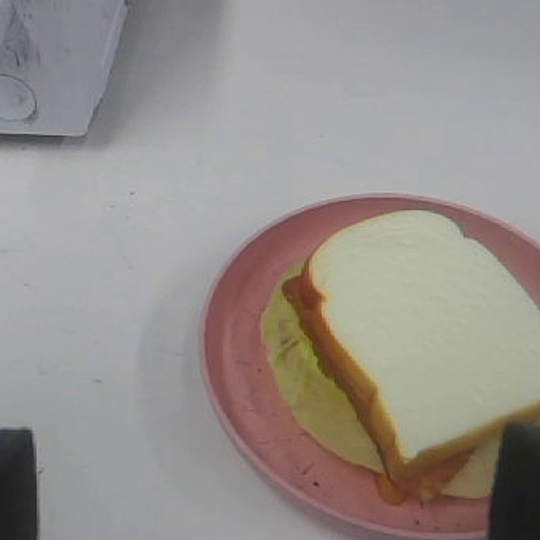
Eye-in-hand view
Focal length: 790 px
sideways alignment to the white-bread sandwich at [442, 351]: Right: 9 cm
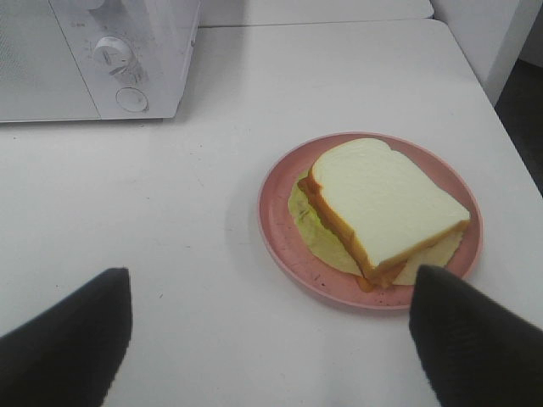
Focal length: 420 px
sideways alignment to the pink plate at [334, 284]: Right: 6 cm
